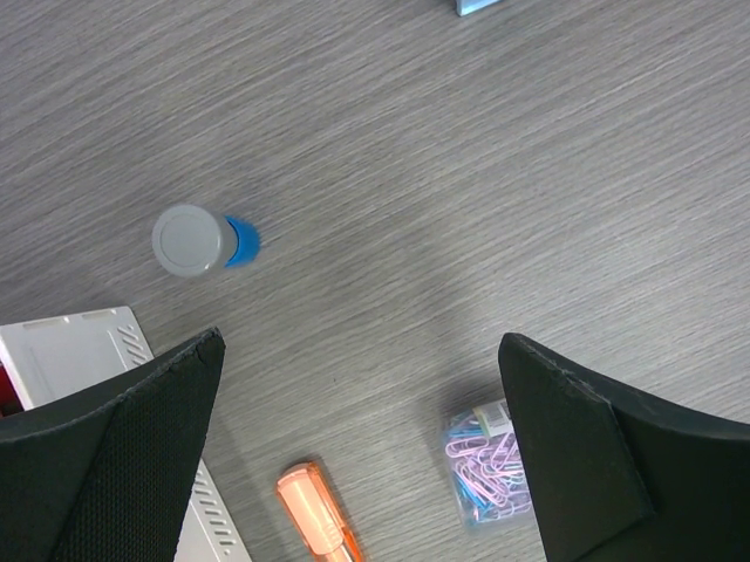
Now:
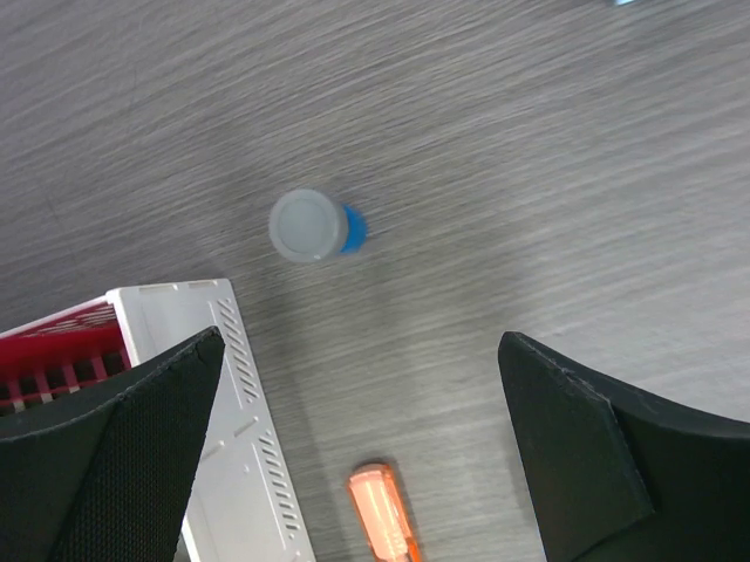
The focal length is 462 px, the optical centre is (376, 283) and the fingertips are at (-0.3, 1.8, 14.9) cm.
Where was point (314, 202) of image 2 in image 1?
[194, 216]
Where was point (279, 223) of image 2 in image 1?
[162, 241]
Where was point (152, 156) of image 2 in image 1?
[30, 193]
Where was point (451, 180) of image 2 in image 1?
[333, 182]
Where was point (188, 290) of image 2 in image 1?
[82, 322]
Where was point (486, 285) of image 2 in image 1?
[379, 275]
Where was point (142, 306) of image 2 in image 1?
[29, 344]
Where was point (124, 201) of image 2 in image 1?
[6, 243]
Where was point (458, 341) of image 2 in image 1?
[362, 332]
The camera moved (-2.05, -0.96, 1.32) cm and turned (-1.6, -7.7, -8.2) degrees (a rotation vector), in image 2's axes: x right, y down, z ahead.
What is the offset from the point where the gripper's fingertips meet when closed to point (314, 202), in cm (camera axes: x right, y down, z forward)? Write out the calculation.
In image 1: (194, 216)
Lens distortion: small
Corrected for the turn = (194, 216) rotated by (1.6, 7.7, 8.2) degrees = (273, 186)
Parallax in x = 273 - 314 = -41 px
Pixels from centre = 273 - 376 = -103 px
Depth = (focal length * move right - pixels from centre * move ahead) / parallax = (462 * (-2.05) - (-103) * 1.32) / (-41) = (-947.1 - (-135.96)) / (-41) = -811.14 / (-41) = 19.8 cm
Right of the camera = (x - centre x) * depth / focal length = (314 - 376) * 19.8 / 462 = -2.7 cm
Down from the camera = (y - centre y) * depth / focal length = (202 - 283) * 19.8 / 462 = -3.5 cm
From the fingertips = (right, down, depth) - fingertips = (-2.7, -3.5, 19.8) - (-0.3, 1.8, 14.9) = (-2.4, -5.3, 4.9) cm
Between the fingers? no
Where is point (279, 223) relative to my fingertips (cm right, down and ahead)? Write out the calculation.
In image 1: (162, 241)
Lens distortion: small
Corrected for the turn = (162, 241) rotated by (1.6, 7.7, 8.2) degrees = (241, 206)
Parallax in x = 241 - 279 = -38 px
Pixels from centre = 241 - 376 = -135 px
Depth = (focal length * move right - pixels from centre * move ahead) / parallax = (462 * (-2.05) - (-135) * 1.32) / (-38) = (-947.1 - (-178.2)) / (-38) = -768.9 / (-38) = 20.2 cm
Right of the camera = (x - centre x) * depth / focal length = (279 - 376) * 20.2 / 462 = -4.2 cm
Down from the camera = (y - centre y) * depth / focal length = (223 - 283) * 20.2 / 462 = -2.6 cm
From the fingertips = (right, down, depth) - fingertips = (-4.2, -2.6, 20.2) - (-0.3, 1.8, 14.9) = (-3.9, -4.4, 5.3) cm
Between the fingers? no
